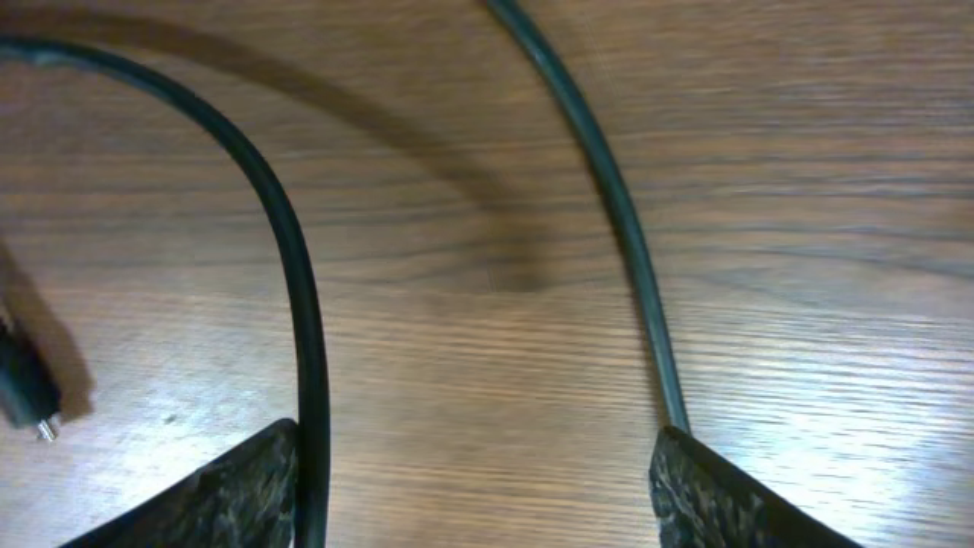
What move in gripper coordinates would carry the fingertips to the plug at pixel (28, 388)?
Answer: Left by 5.6 in; down by 1.0 in; forward by 2.0 in
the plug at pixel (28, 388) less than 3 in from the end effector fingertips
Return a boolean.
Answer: False
